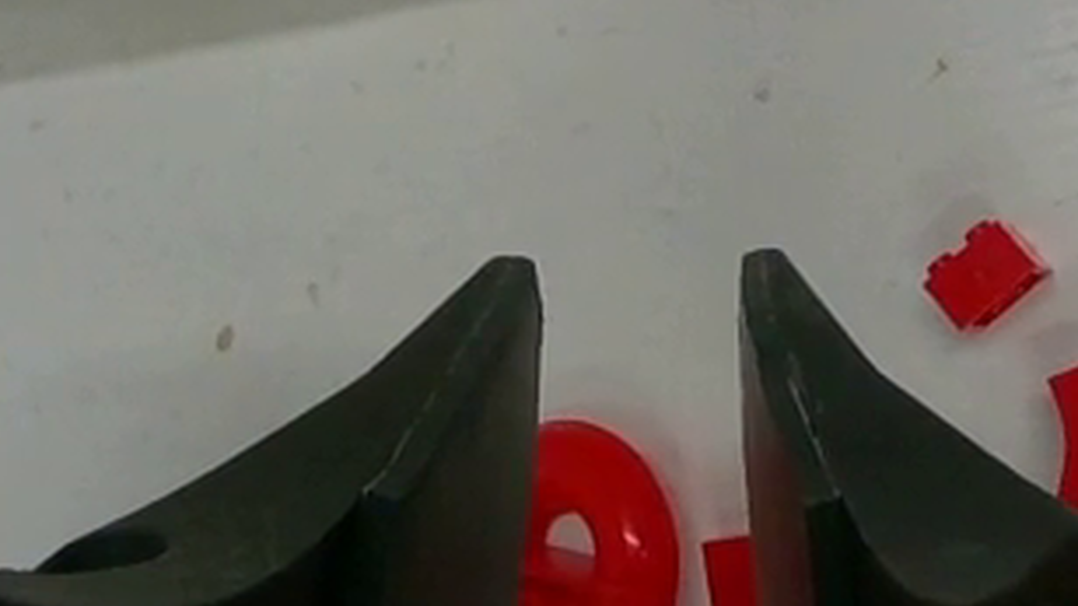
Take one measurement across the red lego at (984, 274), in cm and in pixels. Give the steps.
Actual size ~ 1.6 cm
Opposite edges: (942, 312), (1020, 242)
Size in the image = sqrt((1020 - 942)**2 + (312 - 242)**2) = 105 px
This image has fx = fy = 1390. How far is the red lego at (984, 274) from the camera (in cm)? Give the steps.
Depth = focal length * actual size / size in the image = 1390 * 1.6 / 105 = 21.2 cm
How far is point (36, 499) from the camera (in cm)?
30.6
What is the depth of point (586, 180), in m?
0.26
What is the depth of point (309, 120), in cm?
29.2
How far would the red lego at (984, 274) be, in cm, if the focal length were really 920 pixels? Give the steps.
Depth = focal length * actual size / size in the image = 920 * 1.6 / 105 = 14.0 cm
